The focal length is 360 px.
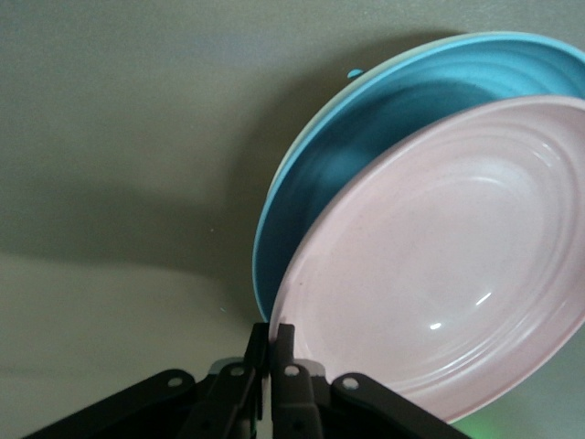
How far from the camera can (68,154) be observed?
16.5cm

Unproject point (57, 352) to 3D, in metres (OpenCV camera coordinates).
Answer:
(-0.156, 0.084, 0.229)

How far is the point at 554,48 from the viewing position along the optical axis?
0.15 m

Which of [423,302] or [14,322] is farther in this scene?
[14,322]

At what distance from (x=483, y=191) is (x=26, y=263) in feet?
0.79

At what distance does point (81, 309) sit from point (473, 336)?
0.785 ft

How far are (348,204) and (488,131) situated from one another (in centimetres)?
6.4

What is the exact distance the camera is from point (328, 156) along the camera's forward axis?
17.1cm

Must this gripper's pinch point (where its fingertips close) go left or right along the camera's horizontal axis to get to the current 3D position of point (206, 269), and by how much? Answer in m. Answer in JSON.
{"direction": "left", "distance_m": 0.042}

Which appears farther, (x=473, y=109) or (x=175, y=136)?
(x=175, y=136)

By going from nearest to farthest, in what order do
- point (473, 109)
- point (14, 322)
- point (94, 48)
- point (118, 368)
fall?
point (473, 109)
point (94, 48)
point (14, 322)
point (118, 368)

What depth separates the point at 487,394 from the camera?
217mm

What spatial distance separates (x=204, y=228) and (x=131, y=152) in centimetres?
5.3

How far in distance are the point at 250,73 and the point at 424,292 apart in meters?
0.14

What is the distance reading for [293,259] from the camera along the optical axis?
0.440 ft

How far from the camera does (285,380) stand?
0.371ft

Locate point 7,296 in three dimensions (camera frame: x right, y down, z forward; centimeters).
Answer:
(-16.6, 4.2, 20.3)

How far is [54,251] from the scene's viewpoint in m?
0.19

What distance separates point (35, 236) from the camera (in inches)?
7.29

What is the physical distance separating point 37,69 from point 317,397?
0.17 m

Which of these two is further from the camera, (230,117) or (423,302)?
(423,302)

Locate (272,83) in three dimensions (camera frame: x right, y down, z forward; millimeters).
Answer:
(-10, -63, 159)

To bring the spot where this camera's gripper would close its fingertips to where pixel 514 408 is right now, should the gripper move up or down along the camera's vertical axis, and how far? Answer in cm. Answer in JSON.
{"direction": "down", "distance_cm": 10.3}

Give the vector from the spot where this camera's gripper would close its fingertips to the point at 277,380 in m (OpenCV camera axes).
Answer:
(0.005, -0.011, -0.050)

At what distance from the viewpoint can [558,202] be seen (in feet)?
0.58

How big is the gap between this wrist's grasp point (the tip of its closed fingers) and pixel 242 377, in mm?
51

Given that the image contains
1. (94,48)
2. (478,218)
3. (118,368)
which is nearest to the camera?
(94,48)
